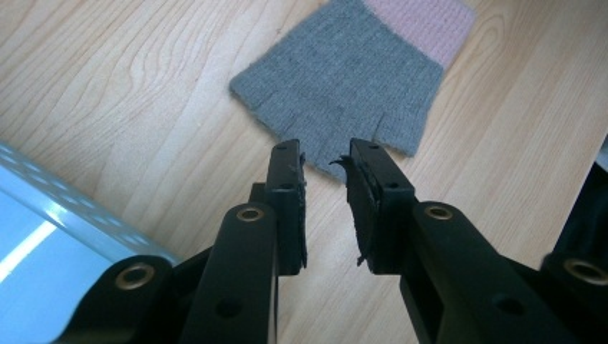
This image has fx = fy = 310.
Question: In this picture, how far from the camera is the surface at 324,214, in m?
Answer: Estimated at 0.185 metres.

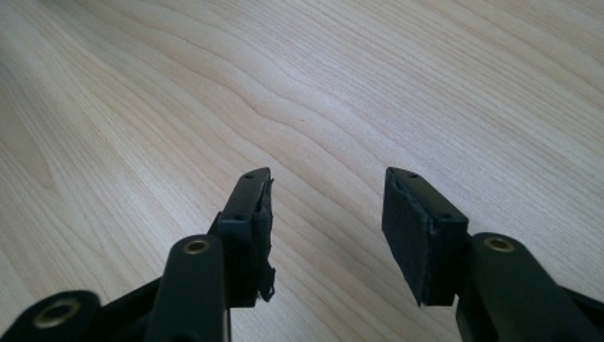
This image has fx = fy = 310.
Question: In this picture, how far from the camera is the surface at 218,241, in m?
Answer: Estimated at 0.069 metres.

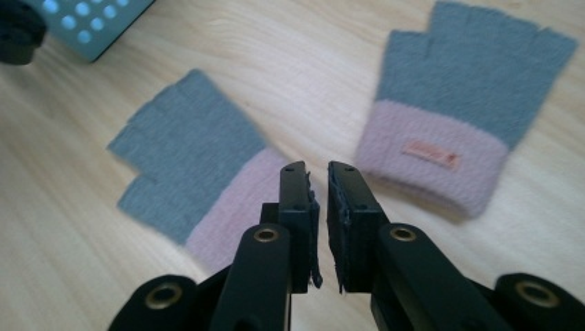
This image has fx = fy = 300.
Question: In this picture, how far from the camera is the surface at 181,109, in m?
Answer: Estimated at 0.230 metres.

